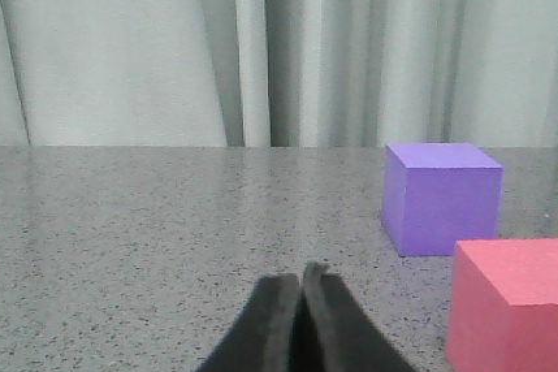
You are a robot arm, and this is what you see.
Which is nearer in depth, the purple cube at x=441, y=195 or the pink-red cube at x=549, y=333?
Going with the pink-red cube.
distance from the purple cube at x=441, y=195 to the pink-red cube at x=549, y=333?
That's roughly 6.6 in.
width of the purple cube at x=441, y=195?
Roughly 3.2 in.
